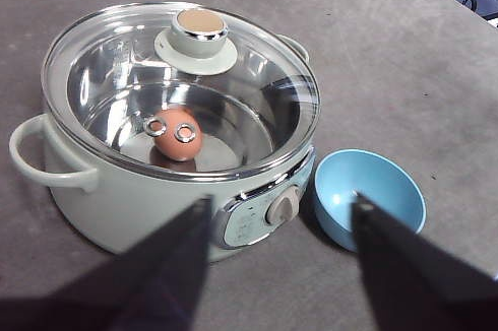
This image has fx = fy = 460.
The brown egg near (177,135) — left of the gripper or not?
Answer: yep
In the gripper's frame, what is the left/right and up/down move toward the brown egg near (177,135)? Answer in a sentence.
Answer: Aligning the claw with the brown egg near (177,135) in the tool frame takes 4 in to the left and 4 in down.
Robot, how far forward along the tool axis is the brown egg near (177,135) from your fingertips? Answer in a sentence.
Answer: In the gripper's forward direction, the gap from the tips to the brown egg near (177,135) measures 11 in.
